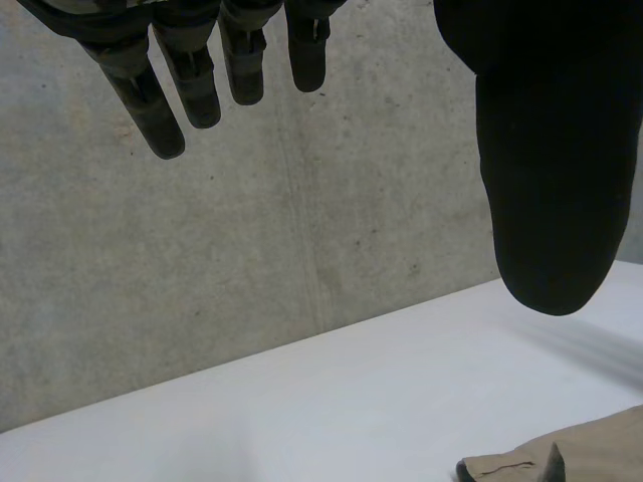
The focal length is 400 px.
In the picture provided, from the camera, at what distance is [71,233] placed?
0.593 meters

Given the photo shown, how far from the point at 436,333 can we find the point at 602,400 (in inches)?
10.12

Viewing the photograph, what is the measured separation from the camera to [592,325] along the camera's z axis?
0.585 meters

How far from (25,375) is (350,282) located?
1.792 feet

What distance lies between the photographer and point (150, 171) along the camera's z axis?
2.016ft

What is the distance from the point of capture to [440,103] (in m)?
0.763

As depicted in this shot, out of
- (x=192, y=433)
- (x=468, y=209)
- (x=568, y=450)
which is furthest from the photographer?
(x=468, y=209)

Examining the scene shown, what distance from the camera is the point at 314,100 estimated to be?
68.3 cm

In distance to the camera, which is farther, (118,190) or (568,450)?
(118,190)

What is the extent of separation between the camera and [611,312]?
24.21 inches

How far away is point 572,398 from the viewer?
44.0 cm

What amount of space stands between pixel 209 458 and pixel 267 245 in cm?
34.2

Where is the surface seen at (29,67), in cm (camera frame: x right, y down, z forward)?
(-41.1, -24.8, 54.8)

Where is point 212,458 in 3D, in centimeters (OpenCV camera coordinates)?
(-12.9, 25.2, 46.1)

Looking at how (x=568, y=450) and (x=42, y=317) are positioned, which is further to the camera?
(x=42, y=317)

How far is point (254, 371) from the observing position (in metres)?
0.648

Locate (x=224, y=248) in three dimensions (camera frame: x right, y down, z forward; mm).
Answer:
(-166, 7, 668)

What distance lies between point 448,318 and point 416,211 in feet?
0.707

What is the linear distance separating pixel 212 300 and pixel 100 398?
0.769ft

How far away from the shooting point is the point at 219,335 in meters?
0.686

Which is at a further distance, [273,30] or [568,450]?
[273,30]

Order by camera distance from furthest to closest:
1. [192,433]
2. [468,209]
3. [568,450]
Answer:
[468,209] > [192,433] > [568,450]

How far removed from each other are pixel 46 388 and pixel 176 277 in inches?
10.19
